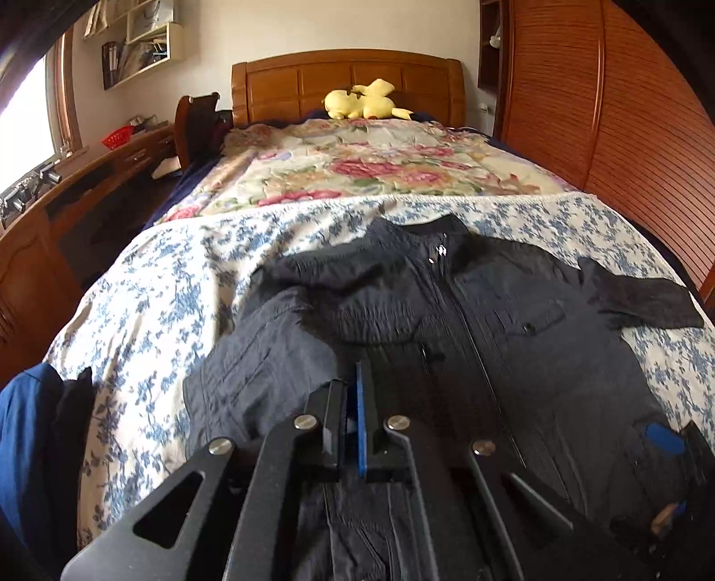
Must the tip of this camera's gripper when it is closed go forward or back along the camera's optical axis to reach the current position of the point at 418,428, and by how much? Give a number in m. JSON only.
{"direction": "back", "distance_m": 0.057}

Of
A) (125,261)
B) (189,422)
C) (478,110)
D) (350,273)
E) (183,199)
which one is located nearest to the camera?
(189,422)

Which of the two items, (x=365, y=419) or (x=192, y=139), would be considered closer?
(x=365, y=419)

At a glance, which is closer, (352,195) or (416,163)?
(352,195)

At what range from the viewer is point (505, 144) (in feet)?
3.730

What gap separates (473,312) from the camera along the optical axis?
0.338 metres

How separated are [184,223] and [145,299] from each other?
28.3 cm

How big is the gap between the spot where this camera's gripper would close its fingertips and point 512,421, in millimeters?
203

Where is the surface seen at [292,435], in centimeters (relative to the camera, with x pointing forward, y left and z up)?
(7.1, 1.8, -4.0)

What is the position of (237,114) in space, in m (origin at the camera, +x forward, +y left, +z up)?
(1.283, 0.711, 1.104)

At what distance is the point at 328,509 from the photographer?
0.170 m

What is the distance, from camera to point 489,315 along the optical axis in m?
0.333

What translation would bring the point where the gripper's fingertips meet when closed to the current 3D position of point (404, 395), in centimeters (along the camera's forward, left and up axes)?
(12.8, -5.0, -6.3)

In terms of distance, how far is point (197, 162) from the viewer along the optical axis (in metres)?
0.896

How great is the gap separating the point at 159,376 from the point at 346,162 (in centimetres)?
83.6

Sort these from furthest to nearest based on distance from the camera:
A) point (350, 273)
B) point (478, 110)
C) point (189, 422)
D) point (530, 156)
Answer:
point (478, 110)
point (530, 156)
point (350, 273)
point (189, 422)

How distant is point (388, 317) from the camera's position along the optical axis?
1.091ft

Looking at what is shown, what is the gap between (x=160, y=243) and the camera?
0.507 m

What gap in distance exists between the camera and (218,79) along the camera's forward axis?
1173 millimetres

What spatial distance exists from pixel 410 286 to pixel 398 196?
12.60 inches

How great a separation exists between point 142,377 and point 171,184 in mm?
1135

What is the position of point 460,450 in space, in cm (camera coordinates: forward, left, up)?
(6.5, -3.0, -4.4)

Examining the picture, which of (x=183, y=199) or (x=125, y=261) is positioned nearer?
(x=125, y=261)

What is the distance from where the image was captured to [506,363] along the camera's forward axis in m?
0.278

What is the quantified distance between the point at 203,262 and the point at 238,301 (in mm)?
130

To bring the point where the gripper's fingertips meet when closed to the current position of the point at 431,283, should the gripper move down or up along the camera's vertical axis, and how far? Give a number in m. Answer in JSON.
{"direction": "up", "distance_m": 0.054}

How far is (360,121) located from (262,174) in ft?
2.429
